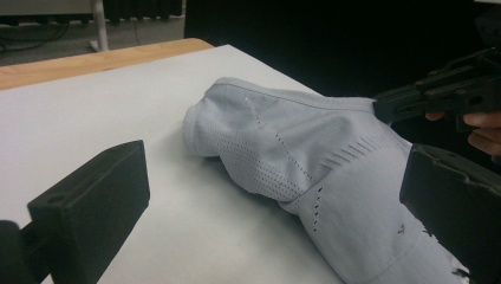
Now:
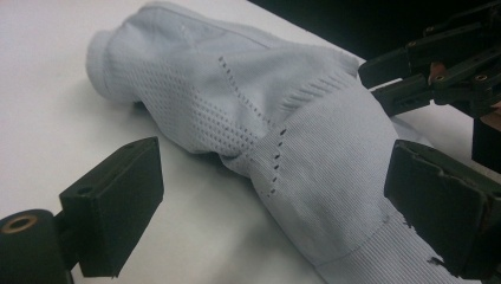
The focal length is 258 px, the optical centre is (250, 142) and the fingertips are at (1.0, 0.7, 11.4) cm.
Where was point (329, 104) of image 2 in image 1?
[354, 168]
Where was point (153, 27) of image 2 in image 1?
[224, 100]
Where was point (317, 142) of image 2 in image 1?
[345, 197]
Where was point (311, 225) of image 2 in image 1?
[343, 257]
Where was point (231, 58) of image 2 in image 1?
[283, 133]
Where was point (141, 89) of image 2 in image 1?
[220, 152]
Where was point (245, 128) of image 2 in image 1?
[294, 183]
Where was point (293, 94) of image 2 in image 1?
[328, 157]
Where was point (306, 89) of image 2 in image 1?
[338, 154]
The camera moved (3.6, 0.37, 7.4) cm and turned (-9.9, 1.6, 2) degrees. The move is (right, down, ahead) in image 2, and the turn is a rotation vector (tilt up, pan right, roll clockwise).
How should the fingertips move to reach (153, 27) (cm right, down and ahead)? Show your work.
Match in image 1: (224, 100)
Lens distortion: small
Without the rotation = (224, 100) rotated by (9.9, -1.6, -2) degrees = (213, 53)
Shift in x = 213 - 153 = 60 px
Pixels from centre = 213 - 250 = -37 px
Depth = (focal length * move right - pixels from centre * move ahead) / shift = (258 * 3.6 - (-37) * 7.4) / 60 = (928.8 - (-273.8)) / 60 = 1202.6 / 60 = 20.0 cm
Right of the camera: about -7.7 cm
Down from the camera: about -9.0 cm
Offset = (right, down, depth) - fingertips = (-7.7, -9.0, 20.0) - (1.0, 0.7, 11.4) = (-8.7, -9.7, 8.6) cm
Would closing now pinch that exact spot? no
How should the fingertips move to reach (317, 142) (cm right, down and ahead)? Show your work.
Match in image 1: (345, 197)
Lens distortion: small
Without the rotation = (345, 197) rotated by (9.9, -1.6, -2) degrees = (336, 148)
Shift in x = 336 - 317 = 19 px
Pixels from centre = 336 - 250 = 86 px
Depth = (focal length * move right - pixels from centre * move ahead) / shift = (258 * 3.6 - 86 * 7.4) / 19 = (928.8 - 636.4) / 19 = 292.4 / 19 = 15.4 cm
Right of the camera = (x - centre x) * depth / focal length = (317 - 250) * 15.4 / 258 = 4.0 cm
Down from the camera = (y - centre y) * depth / focal length = (142 - 142) * 15.4 / 258 = 0.0 cm
Offset = (right, down, depth) - fingertips = (4.0, 0.0, 15.4) - (1.0, 0.7, 11.4) = (3.0, -0.7, 4.0) cm
Would closing now pinch that exact spot? no
